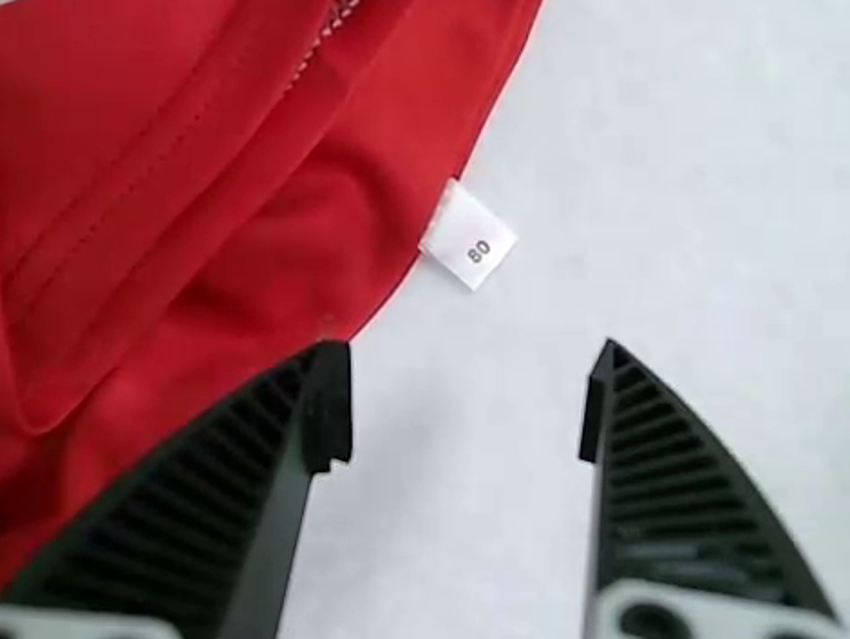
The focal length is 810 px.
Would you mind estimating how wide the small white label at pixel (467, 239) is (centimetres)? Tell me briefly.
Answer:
I'd estimate 1.6 cm.
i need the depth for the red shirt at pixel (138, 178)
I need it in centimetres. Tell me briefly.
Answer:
I'd say 15.0 cm.
